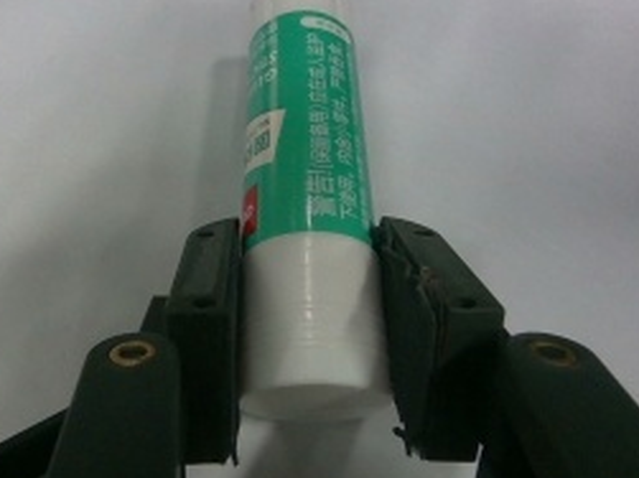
### Check: the spot at pixel (344, 171) nearer than 2 inches to camera? Yes or no?
No.

### the spot at pixel (304, 136) further than 5 inches from cam
Yes or no?
No.

### Which of these is closer to the viewer: the spot at pixel (276, 29) or the spot at pixel (380, 141)?
The spot at pixel (276, 29).

### How far apart are the spot at pixel (304, 136) and the spot at pixel (276, 29) in real space, point to point?
Approx. 1.1 inches.

### What's the depth of the spot at pixel (105, 278) in this frame?
Approx. 4.3 inches.

### how far away is the spot at pixel (64, 405) from the camera in this shot
Approx. 3.8 inches.

